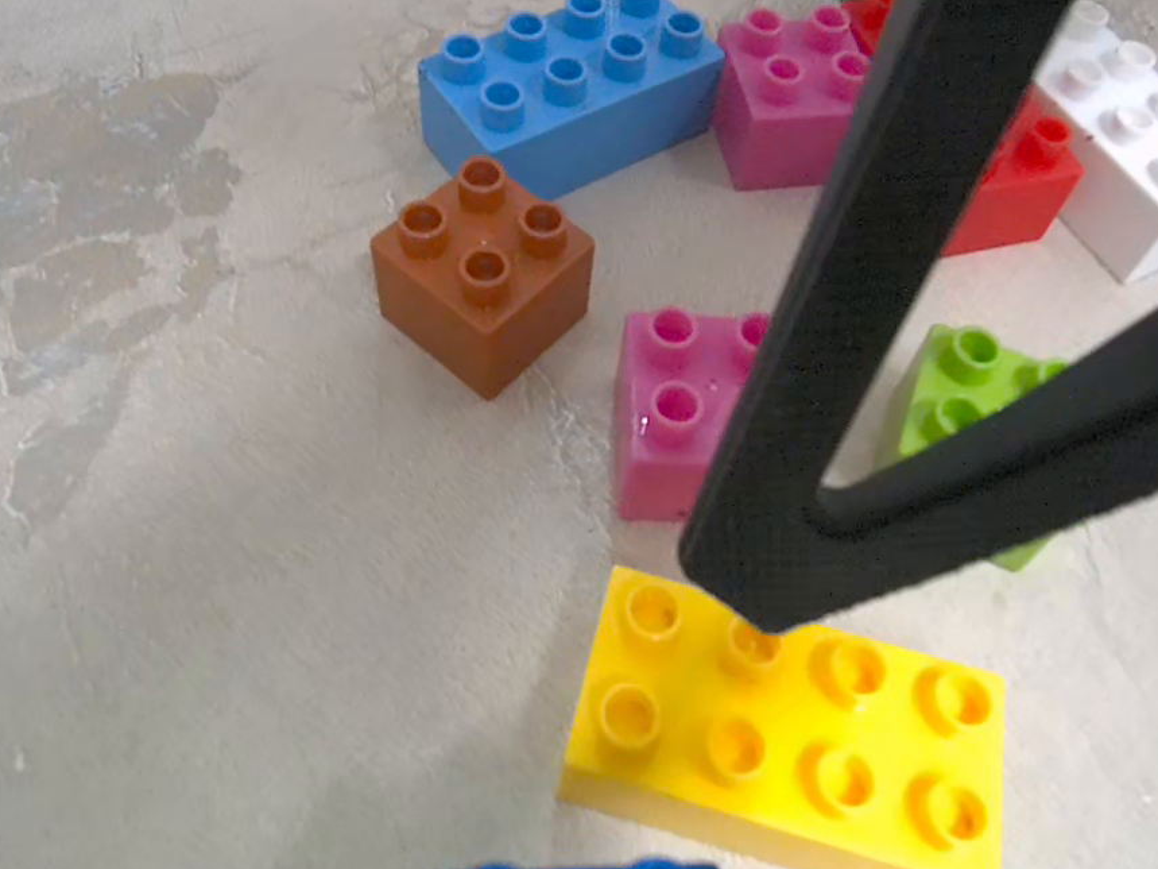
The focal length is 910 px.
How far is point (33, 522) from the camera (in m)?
0.15
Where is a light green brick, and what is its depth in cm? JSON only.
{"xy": [965, 377], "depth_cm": 16.2}
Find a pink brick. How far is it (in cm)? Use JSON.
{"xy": [794, 68], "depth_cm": 19.3}
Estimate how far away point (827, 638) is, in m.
0.13
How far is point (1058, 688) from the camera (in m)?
0.15
